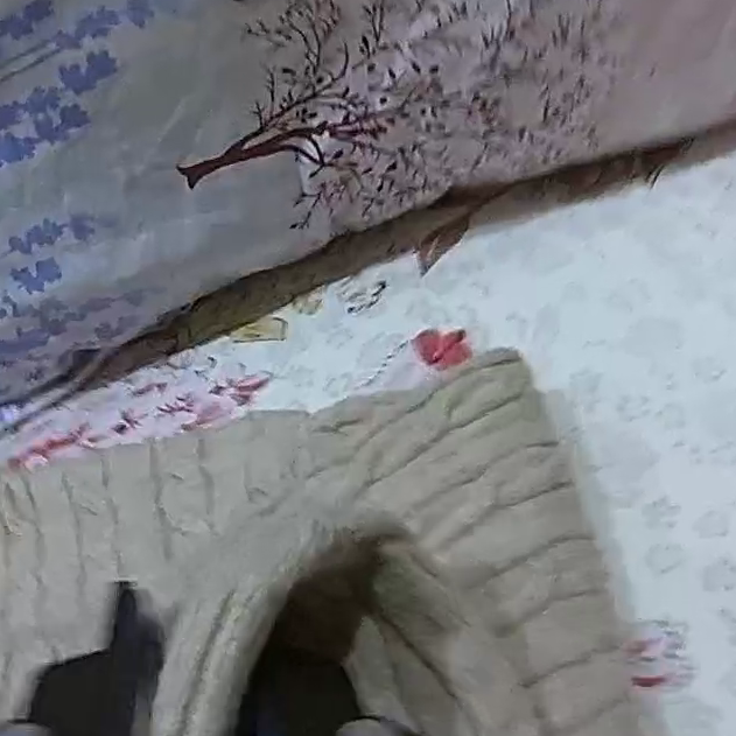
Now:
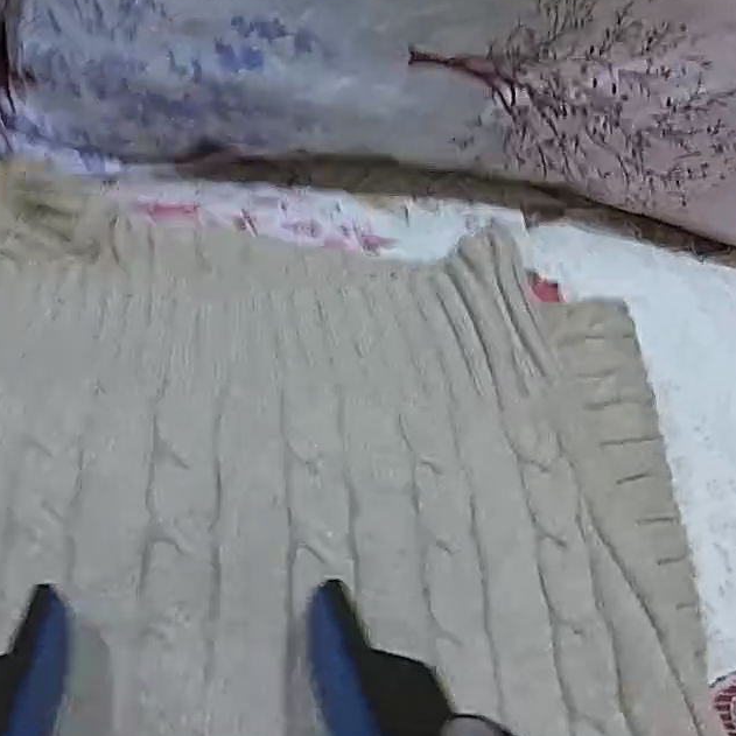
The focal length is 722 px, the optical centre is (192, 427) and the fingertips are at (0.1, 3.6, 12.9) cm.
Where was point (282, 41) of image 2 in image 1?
[63, 237]
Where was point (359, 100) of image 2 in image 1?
[165, 249]
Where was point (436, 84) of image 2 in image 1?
[231, 186]
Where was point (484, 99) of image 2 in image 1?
[293, 168]
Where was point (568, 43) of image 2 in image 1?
[337, 53]
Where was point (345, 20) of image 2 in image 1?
[103, 182]
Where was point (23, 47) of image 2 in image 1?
out of view
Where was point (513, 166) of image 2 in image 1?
[376, 211]
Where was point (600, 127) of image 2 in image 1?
[431, 119]
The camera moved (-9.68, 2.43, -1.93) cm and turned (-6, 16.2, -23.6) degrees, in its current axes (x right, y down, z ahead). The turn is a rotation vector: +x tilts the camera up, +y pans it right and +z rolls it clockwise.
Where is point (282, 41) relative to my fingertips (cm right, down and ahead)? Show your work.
In image 1: (63, 237)
Lens distortion: significant, but it mostly cancels in the depth
Corrected for the turn = (63, 237) rotated by (6, -16.2, 23.6) degrees = (-50, 51)
Shift in x = -50 − 282 = -332 px
Pixels from centre = -50 − 192 = -242 px
Depth = (focal length × move right − pixels from centre × move ahead) ÷ shift = (722 × (-9.68) − (-242) × (-1.93)) ÷ (-332) = (-6988.96 − 467.06) ÷ (-332) = -7456.02 ÷ (-332) = 22.5 cm
Right of the camera ≈ 3.2 cm
Down from the camera ≈ -13.5 cm
Offset = (right, down, depth) − fingertips = (3.2, -13.5, 22.5) − (0.1, 3.6, 12.9) = (3.1, -17.1, 9.6) cm
Between the fingers? no
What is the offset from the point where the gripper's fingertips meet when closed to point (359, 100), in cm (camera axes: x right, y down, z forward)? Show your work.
In image 1: (165, 249)
Lens distortion: significant, but it mostly cancels in the depth
Corrected for the turn = (165, 249) rotated by (6, -16.2, 23.6) degrees = (52, 121)
Shift in x = 52 − 359 = -307 px
Pixels from centre = 52 − 192 = -140 px
Depth = (focal length × move right − pixels from centre × move ahead) ÷ shift = (722 × (-9.68) − (-140) × (-1.93)) ÷ (-307) = (-6988.96 − 270.2) ÷ (-307) = -7259.16 ÷ (-307) = 23.6 cm
Right of the camera ≈ 6.0 cm
Down from the camera ≈ -11.8 cm
Offset = (right, down, depth) − fingertips = (6.0, -11.8, 23.6) − (0.1, 3.6, 12.9) = (5.9, -15.4, 10.7) cm
Between the fingers? no
